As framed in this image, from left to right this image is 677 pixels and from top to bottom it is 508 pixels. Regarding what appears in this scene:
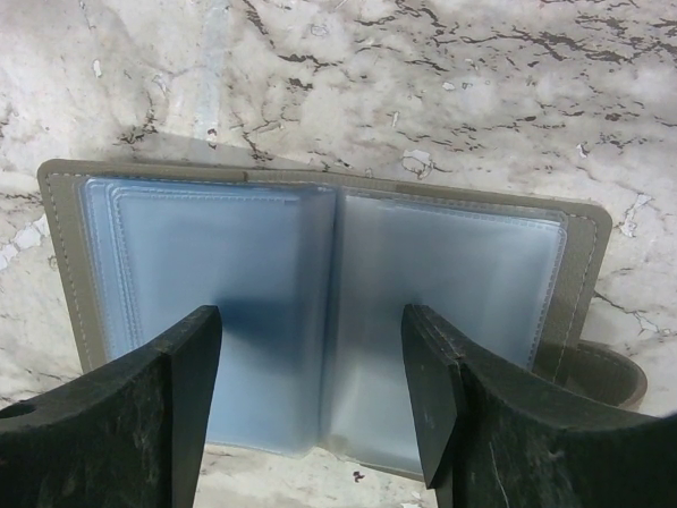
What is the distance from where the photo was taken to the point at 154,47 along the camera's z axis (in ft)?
0.459

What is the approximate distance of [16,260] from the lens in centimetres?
18.3

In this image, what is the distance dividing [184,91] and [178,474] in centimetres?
10.3

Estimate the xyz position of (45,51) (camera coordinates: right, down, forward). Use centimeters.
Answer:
(-8.9, -6.2, 14.8)

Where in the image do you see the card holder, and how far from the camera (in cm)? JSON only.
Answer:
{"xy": [191, 252], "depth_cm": 14.0}

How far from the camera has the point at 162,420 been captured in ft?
0.314

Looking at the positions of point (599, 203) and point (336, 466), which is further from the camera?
point (336, 466)

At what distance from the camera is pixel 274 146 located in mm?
144

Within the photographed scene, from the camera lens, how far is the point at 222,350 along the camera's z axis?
153 millimetres

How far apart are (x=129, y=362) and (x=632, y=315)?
0.436ft

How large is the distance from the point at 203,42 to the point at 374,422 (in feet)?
0.433

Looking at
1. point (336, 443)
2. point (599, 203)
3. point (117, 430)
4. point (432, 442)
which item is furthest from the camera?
point (336, 443)

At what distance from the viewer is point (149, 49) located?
140mm

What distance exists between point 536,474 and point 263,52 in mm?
120

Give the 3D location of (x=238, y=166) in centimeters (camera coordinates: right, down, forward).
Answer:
(-3.0, -2.7, 14.9)

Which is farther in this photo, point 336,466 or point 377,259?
point 336,466

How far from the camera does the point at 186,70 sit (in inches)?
5.54

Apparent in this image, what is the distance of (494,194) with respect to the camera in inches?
5.34
